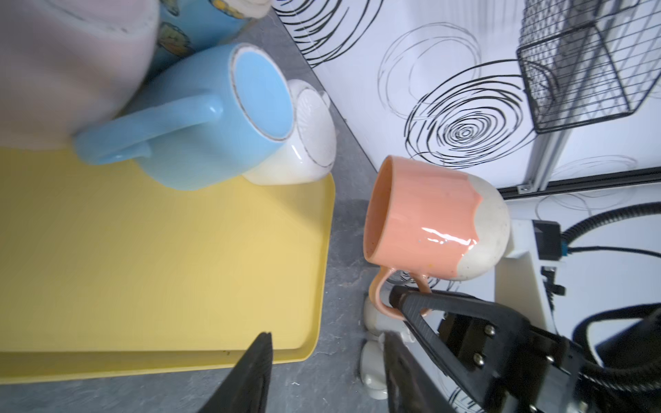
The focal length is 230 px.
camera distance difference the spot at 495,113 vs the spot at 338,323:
12.1 cm
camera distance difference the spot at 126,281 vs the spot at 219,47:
2.3 cm
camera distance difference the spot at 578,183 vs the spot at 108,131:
54.5 cm
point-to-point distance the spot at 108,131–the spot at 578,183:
99.9 cm
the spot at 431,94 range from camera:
49.8 cm
